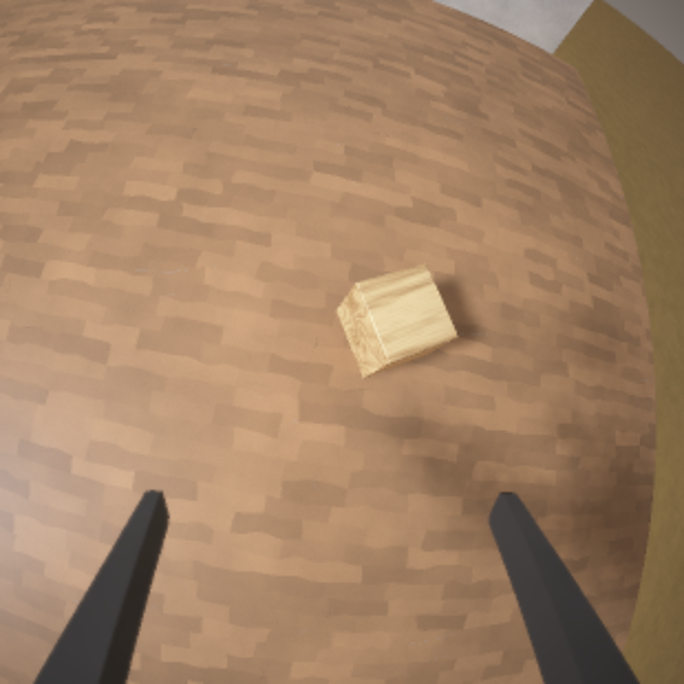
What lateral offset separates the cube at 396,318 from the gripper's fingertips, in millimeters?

About 34 millimeters right, I think.

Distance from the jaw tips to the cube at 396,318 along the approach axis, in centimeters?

Roughly 10.5 centimeters.

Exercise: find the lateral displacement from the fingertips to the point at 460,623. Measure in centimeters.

Roughly 8.3 centimeters right for the point at 460,623.

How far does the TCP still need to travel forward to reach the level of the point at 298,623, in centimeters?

I'd say 3.1 centimeters.

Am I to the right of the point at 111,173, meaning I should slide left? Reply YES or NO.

YES

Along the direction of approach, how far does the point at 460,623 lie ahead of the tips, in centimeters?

About 3.3 centimeters along the axis.

